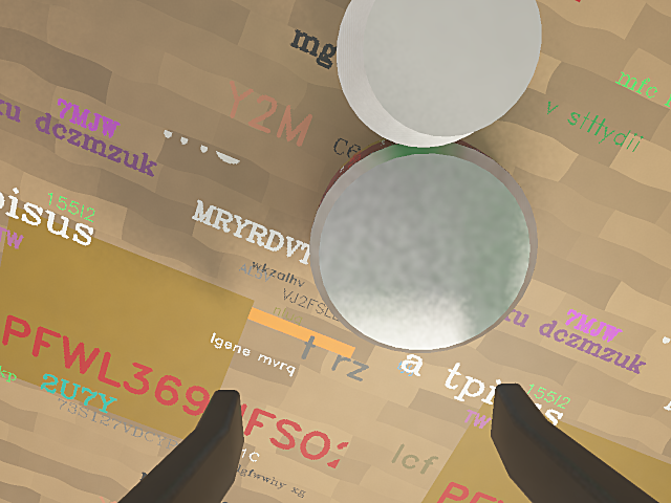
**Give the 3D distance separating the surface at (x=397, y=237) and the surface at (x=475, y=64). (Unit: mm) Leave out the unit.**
100

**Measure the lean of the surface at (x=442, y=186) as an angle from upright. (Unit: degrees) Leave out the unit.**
90

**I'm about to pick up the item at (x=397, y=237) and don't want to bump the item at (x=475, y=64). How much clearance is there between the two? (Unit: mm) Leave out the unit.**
4

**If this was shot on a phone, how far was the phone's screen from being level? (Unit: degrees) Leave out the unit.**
20

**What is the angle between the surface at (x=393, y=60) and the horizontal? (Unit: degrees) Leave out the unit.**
0

